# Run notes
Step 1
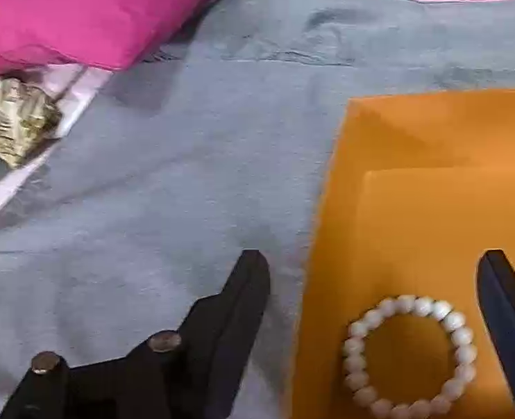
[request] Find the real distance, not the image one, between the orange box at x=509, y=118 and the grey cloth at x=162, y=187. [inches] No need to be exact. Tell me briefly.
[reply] Around 10 in, point to point.
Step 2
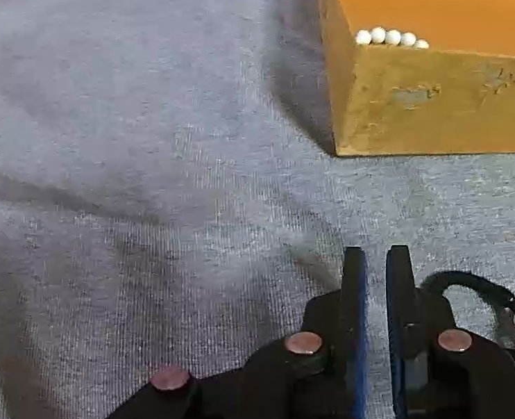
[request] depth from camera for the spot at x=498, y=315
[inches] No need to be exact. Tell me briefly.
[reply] Roughly 6 in from the viewpoint.
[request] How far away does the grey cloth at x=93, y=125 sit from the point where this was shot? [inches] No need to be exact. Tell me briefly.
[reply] 8 in from the camera.
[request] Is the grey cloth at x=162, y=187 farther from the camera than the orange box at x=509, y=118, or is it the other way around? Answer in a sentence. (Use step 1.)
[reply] The grey cloth is further.
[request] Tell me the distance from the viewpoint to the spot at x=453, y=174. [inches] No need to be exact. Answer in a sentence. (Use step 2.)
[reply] The depth is 7 in.
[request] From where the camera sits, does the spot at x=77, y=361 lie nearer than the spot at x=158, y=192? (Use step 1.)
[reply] Yes.
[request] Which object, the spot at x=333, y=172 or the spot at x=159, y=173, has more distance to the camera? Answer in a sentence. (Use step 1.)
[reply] The spot at x=159, y=173 is deeper.
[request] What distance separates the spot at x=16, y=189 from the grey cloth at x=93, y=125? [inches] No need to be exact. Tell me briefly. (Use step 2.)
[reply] Just about 2 in.
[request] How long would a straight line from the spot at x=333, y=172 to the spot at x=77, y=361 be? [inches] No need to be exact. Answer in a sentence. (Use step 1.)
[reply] It comes to 8 in.
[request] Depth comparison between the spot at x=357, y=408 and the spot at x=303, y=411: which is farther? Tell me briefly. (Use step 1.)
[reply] The spot at x=357, y=408, by depth.
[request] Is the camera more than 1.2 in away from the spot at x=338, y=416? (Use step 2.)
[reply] Yes.
